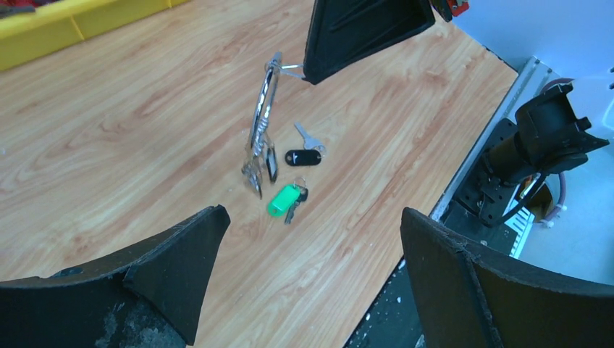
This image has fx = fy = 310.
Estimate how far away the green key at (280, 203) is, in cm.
37.2
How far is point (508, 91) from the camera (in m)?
0.570
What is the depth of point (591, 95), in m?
0.327
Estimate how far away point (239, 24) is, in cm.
47.9
